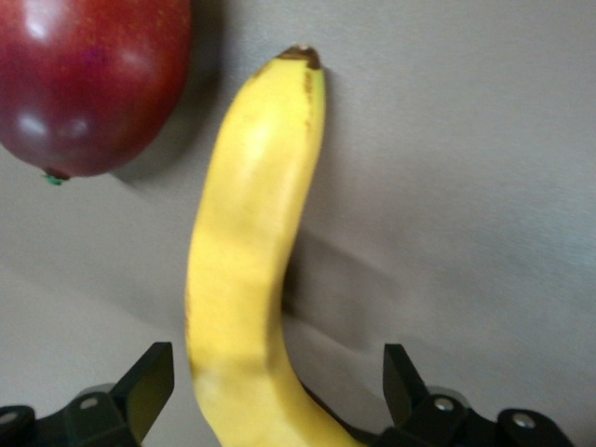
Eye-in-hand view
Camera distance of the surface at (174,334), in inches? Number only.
7.1

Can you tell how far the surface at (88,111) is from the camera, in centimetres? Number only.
10.9

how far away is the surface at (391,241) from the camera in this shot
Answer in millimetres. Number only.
152

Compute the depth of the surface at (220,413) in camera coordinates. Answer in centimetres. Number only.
14.1

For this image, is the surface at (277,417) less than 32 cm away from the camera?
yes

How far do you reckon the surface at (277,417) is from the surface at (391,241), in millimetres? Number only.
85

